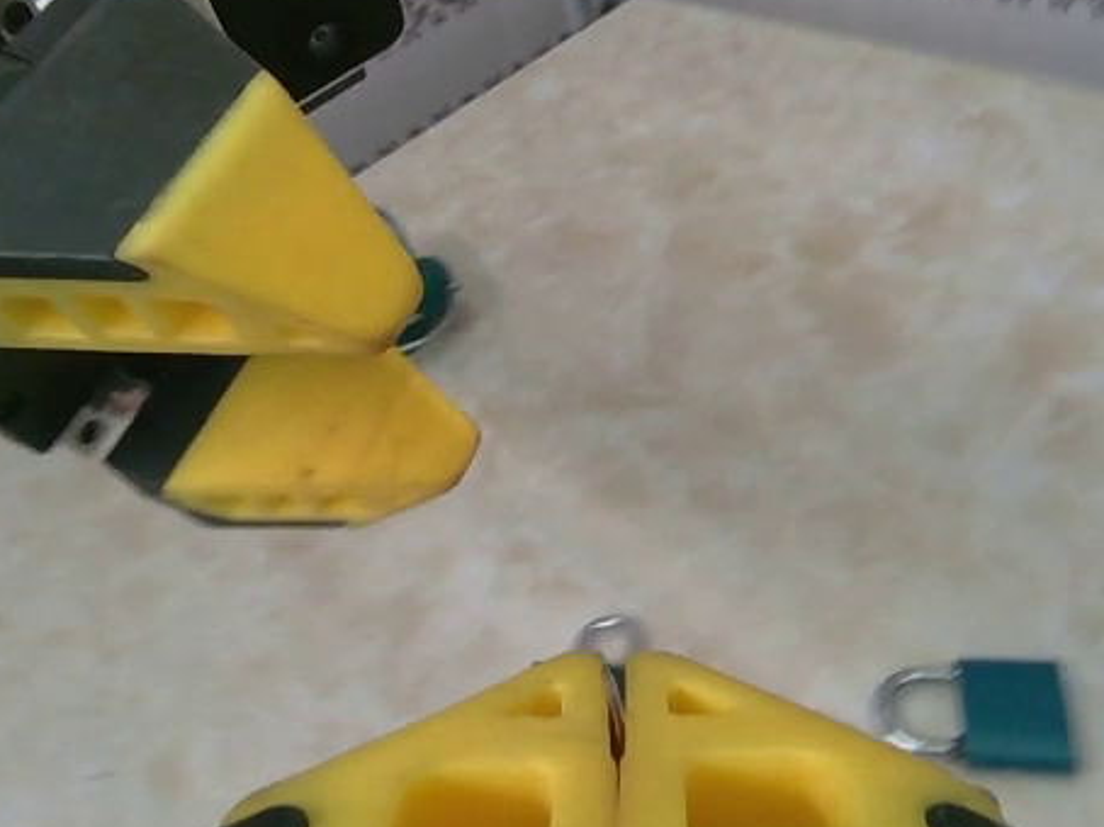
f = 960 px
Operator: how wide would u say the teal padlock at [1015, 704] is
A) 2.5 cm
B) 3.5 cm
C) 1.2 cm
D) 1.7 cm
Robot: B
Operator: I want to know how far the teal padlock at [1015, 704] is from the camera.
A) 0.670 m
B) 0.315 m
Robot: B
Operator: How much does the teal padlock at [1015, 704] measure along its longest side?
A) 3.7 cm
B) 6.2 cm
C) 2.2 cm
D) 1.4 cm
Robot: B
